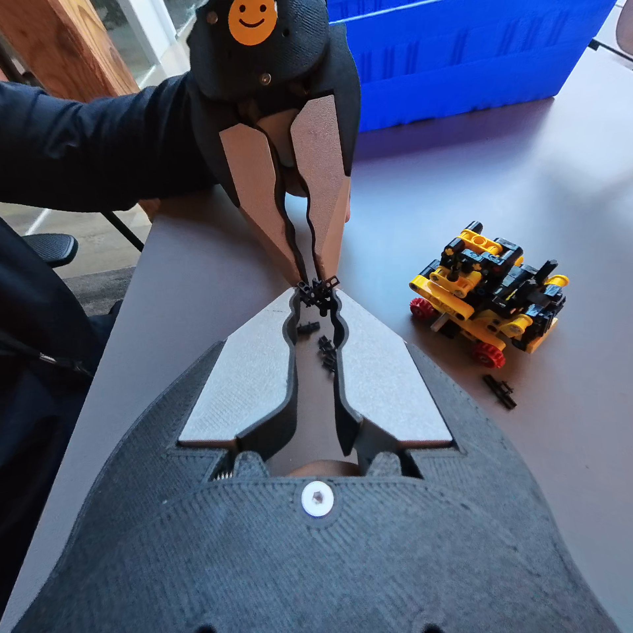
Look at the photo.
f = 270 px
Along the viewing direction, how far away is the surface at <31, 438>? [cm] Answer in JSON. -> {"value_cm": 26.4}
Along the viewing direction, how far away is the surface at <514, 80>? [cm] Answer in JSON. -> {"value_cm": 29.5}
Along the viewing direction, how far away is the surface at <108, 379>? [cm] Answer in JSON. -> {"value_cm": 20.2}
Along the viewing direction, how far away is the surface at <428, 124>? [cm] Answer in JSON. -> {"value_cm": 32.4}
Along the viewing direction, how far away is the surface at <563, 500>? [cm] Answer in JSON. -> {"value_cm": 13.0}
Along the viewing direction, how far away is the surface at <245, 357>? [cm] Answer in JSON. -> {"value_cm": 8.8}
